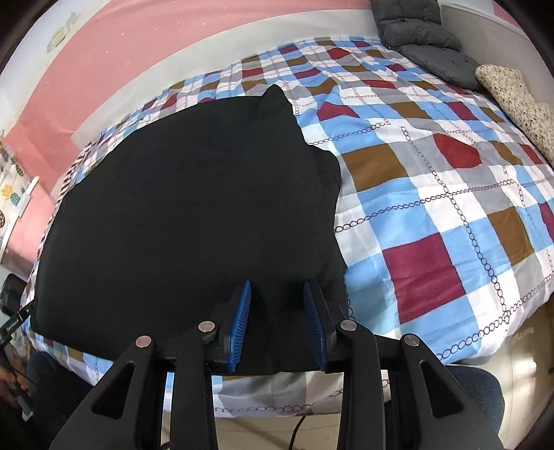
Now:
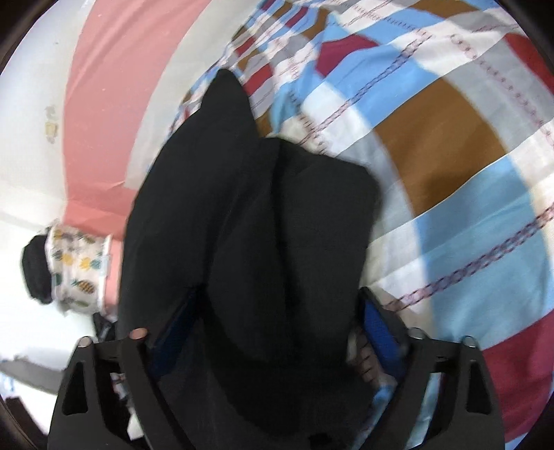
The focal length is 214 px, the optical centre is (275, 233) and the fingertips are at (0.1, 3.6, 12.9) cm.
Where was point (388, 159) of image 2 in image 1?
[347, 167]
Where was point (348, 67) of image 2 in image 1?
[337, 122]
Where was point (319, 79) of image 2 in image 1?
[316, 120]
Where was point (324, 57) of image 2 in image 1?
[323, 110]
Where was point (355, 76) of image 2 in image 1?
[340, 127]
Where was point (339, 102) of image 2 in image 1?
[324, 137]
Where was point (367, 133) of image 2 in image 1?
[338, 155]
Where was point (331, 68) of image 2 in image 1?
[326, 118]
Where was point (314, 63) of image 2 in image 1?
[315, 110]
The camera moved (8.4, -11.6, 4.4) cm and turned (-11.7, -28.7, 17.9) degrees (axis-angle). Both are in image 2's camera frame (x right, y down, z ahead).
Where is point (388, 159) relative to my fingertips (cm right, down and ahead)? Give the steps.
In image 1: (347, 167)
Lens distortion: large, but it has little effect on this depth
Corrected for the turn = (347, 167) rotated by (11.7, 28.7, -17.9) degrees = (475, 25)
Parallax in y = 25 - 159 = -134 px
Pixels from centre = 25 - 233 = -208 px
Depth = (focal length * move down - pixels from centre * move ahead) / parallax = (214 * (-11.6) - (-208) * 4.4) / (-134) = (-2482.4 - (-915.2)) / (-134) = -1567.2 / (-134) = 11.7 cm
Right of the camera ~ 7.2 cm
Down from the camera ~ -4.6 cm
Offset = (right, down, depth) - fingertips = (7.2, -4.6, 11.7) - (0.1, 3.6, 12.9) = (7.1, -8.2, -1.2) cm
Between the fingers? no
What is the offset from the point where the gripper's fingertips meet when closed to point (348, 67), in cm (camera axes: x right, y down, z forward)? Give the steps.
In image 1: (337, 122)
Lens distortion: large, but it has little effect on this depth
Corrected for the turn = (337, 122) rotated by (11.7, 28.7, -17.9) degrees = (439, -36)
Parallax in y = -36 - 67 = -103 px
Pixels from centre = -36 - 233 = -269 px
Depth = (focal length * move down - pixels from centre * move ahead) / parallax = (214 * (-11.6) - (-269) * 4.4) / (-103) = (-2482.4 - (-1183.6)) / (-103) = -1298.8 / (-103) = 12.6 cm
Right of the camera ~ 5.9 cm
Down from the camera ~ -13.3 cm
Offset = (right, down, depth) - fingertips = (5.9, -13.3, 12.6) - (0.1, 3.6, 12.9) = (5.8, -16.9, -0.3) cm
Between the fingers? no
